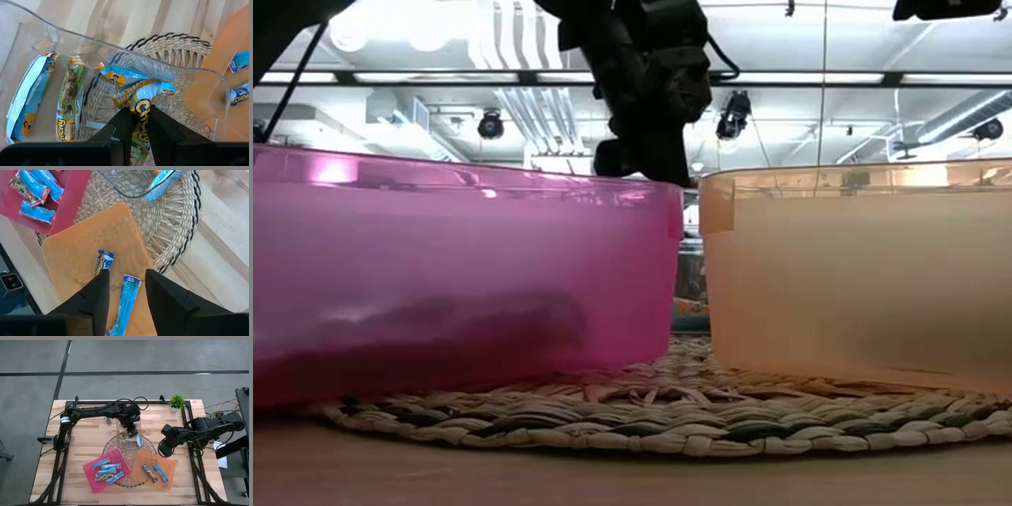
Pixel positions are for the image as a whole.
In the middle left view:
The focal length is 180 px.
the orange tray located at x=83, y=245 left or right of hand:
Left.
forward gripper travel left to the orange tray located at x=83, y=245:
10.5 inches.
